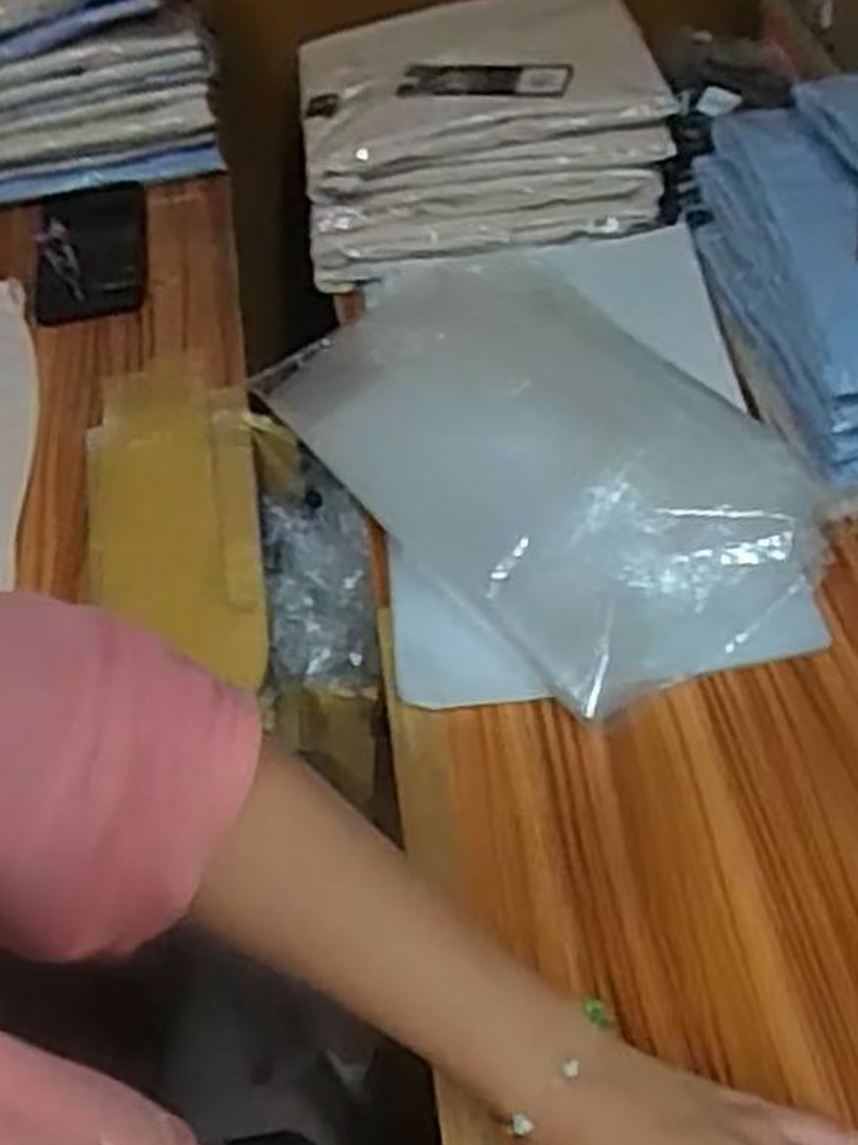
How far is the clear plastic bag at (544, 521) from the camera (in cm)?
66.8
